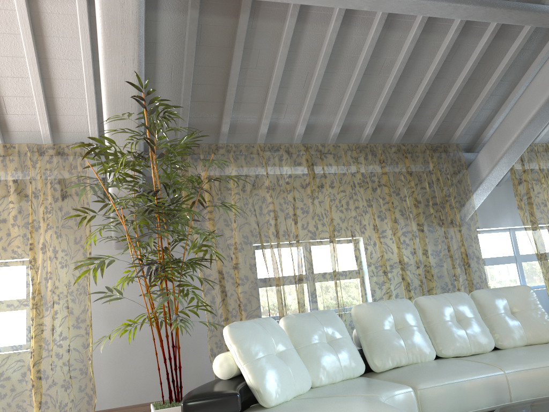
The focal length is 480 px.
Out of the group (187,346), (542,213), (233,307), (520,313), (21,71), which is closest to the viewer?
(520,313)

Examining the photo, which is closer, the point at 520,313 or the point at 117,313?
the point at 520,313

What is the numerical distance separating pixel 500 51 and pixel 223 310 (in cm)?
1114

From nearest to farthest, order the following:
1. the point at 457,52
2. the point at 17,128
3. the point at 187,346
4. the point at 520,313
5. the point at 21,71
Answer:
the point at 520,313 → the point at 21,71 → the point at 17,128 → the point at 457,52 → the point at 187,346

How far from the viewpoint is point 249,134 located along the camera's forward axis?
5185 mm

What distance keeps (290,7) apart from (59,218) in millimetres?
8733

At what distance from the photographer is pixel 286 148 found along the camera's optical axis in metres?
10.9

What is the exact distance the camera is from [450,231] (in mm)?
10613

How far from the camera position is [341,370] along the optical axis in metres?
2.71

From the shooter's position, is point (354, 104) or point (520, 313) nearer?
point (520, 313)

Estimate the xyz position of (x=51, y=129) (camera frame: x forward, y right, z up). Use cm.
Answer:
(454, -213, 73)

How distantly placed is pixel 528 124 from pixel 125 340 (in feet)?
16.3

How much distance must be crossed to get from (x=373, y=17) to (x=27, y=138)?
3.47 metres

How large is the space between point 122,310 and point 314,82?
3.16 m

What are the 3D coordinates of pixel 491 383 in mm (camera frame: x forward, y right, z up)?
(2574, 1174, -962)

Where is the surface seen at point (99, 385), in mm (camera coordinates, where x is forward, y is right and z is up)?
(4927, -1809, -1864)

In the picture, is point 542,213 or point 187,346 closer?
point 187,346

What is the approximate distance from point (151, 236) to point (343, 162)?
318 inches

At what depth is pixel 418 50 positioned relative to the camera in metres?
4.81

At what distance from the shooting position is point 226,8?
400 centimetres

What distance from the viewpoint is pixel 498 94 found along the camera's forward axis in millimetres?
5592

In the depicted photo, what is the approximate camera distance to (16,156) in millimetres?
11192

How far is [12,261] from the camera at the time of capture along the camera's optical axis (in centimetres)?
1077
